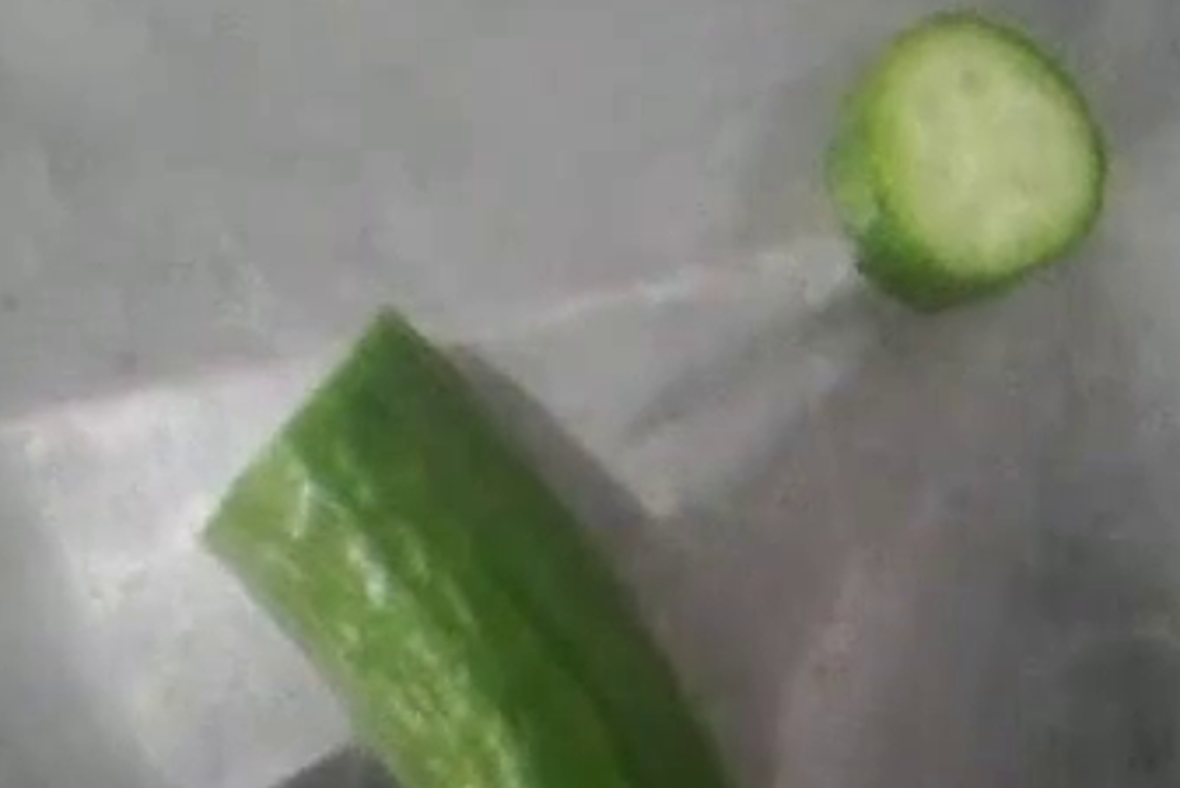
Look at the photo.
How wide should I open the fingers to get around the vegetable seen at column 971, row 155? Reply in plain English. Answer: The vegetable seen at column 971, row 155 has a width of 24 millimetres.
